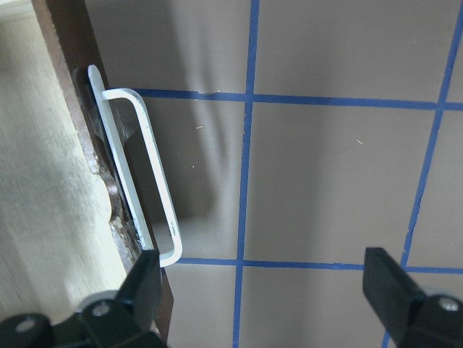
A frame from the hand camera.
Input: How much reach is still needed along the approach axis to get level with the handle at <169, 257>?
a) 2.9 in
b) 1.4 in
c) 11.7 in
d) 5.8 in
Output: d)
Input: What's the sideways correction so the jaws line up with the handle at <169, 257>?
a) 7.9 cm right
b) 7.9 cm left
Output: b)
